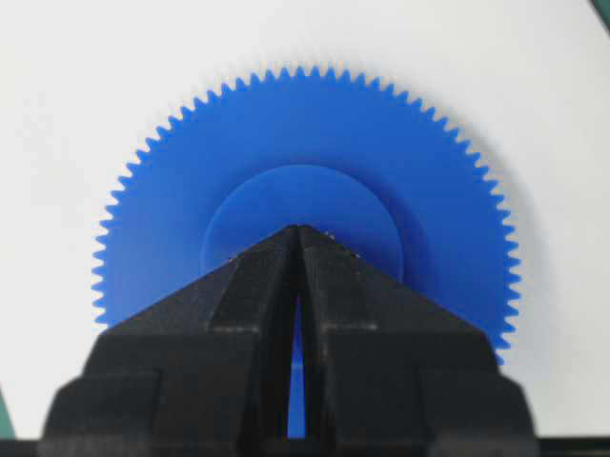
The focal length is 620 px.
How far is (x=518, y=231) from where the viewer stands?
192 mm

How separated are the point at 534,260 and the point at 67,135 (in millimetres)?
155

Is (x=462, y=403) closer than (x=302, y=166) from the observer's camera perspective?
Yes

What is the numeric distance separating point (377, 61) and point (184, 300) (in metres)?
0.126

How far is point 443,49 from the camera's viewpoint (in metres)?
0.197

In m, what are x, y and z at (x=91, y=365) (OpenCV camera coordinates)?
(-0.025, 0.015, 0.074)

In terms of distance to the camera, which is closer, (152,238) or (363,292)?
(363,292)

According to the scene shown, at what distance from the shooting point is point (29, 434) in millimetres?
197

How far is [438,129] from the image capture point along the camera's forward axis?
17.4cm

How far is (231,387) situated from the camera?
0.227ft

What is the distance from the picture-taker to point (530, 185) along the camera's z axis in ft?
0.633

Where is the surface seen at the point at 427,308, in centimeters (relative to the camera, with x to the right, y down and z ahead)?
(1.9, 1.1, 9.3)

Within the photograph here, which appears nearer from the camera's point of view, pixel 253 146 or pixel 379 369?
pixel 379 369

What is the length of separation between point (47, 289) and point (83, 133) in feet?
0.172

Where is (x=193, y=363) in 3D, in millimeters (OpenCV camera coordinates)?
(-13, 15, 74)

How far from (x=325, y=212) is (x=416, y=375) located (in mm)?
100

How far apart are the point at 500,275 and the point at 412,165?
0.129 feet

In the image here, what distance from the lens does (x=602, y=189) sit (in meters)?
0.192

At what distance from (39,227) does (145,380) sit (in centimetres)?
15.0

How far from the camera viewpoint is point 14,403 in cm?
19.8

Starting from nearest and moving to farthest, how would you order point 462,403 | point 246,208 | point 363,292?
point 462,403 < point 363,292 < point 246,208

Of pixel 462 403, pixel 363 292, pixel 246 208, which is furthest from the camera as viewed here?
pixel 246 208

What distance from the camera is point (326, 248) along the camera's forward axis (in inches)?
5.23
